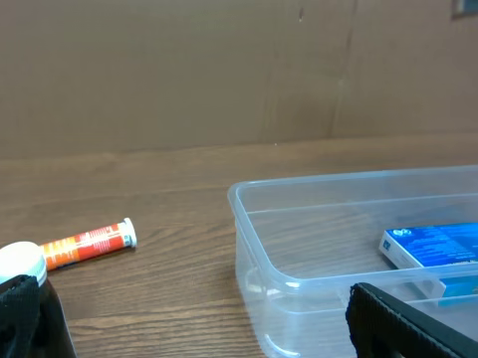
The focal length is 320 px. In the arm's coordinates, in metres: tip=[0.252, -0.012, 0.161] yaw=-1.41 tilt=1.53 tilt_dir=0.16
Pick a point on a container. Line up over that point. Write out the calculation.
Container: at (314, 220)
Spot straight below the gripper: below the picture
Offset right in the picture ≈ 0.129 m
Offset up in the picture ≈ 0.210 m
Picture right, in the arm's axes = (cos(yaw), sin(yaw)) = (cos(-1.41), sin(-1.41)) = (0.160, -0.987)
Picture up, in the arm's axes = (-sin(yaw), cos(yaw)) = (0.987, 0.160)
Move = offset right * picture right + offset up * picture up = 0.129 * (0.160, -0.987) + 0.210 * (0.987, 0.160) = (0.228, -0.094) m
New position = tip + move = (0.252, -0.012) + (0.228, -0.094) = (0.480, -0.106) m
Distance to move = sqrt(0.228^2 + (-0.094)^2) = 0.247 m
Lined up to begin with (within 0.02 m)? 0.247 >= 0.02, so no
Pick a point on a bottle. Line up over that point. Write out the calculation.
Bottle: at (17, 260)
Spot straight below the gripper: below the picture
Offset right in the picture ≈ -0.105 m
Offset up in the picture ≈ 0.082 m
Picture right, in the arm's axes = (cos(yaw), sin(yaw)) = (cos(-1.41), sin(-1.41)) = (0.160, -0.987)
Picture up, in the arm's axes = (-sin(yaw), cos(yaw)) = (0.987, 0.160)
Move = offset right * picture right + offset up * picture up = -0.105 * (0.160, -0.987) + 0.082 * (0.987, 0.160) = (0.064, 0.117) m
New position = tip + move = (0.252, -0.012) + (0.064, 0.117) = (0.316, 0.105) m
Distance to move = sqrt(0.064^2 + 0.117^2) = 0.133 m
Lined up to begin with (within 0.02 m)? 0.133 >= 0.02, so no
